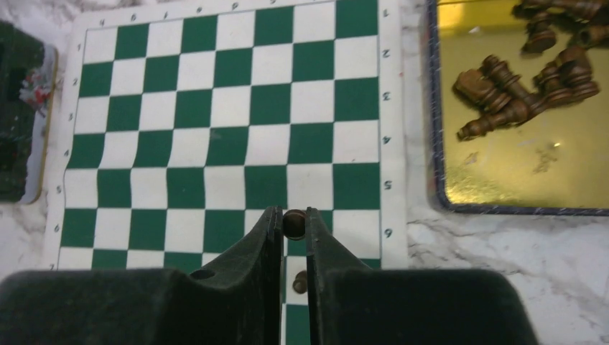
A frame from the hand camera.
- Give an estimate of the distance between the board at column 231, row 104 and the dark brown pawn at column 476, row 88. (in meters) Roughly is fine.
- 0.20 m.
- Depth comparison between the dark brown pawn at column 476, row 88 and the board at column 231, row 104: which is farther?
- The board.
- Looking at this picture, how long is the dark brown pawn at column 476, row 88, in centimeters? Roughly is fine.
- 4 cm.
